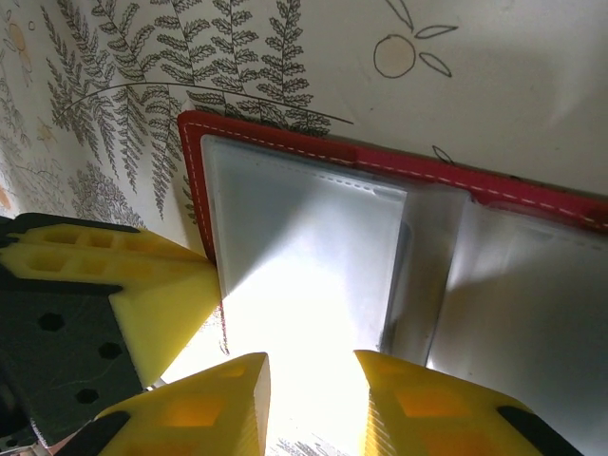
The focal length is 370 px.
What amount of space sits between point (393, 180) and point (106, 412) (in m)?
0.07

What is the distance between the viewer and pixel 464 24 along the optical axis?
0.06m

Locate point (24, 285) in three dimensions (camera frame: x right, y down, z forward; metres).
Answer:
(-0.073, 0.015, 0.095)

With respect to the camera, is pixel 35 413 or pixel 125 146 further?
pixel 125 146

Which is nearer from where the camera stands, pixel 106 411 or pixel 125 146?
pixel 106 411

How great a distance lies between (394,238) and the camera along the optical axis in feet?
0.27

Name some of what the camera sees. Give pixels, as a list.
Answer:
- glaring clear pocket (304, 237)

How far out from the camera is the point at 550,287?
70 millimetres

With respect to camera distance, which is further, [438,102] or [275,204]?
[275,204]

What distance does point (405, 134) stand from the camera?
2.99 inches

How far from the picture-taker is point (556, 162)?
6.2 cm

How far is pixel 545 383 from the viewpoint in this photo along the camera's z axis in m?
0.08

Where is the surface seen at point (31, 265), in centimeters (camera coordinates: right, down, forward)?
(-7.9, 1.1, 10.5)

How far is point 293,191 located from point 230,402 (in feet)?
0.16

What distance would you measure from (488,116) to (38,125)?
0.713ft

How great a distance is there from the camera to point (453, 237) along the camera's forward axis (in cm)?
7.6

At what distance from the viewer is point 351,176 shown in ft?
0.27

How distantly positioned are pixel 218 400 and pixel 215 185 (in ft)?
0.21
